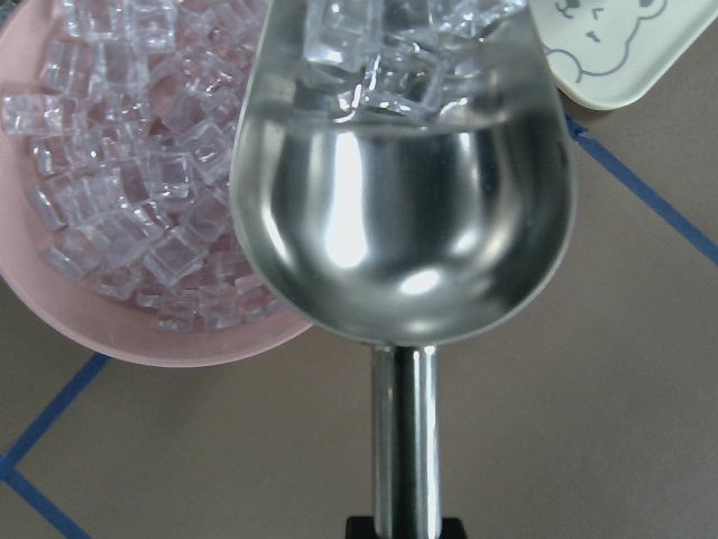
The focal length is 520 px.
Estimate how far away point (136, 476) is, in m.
0.321
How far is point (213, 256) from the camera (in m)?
0.281
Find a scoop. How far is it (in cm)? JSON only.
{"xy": [407, 235], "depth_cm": 13.3}
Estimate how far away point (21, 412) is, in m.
0.321
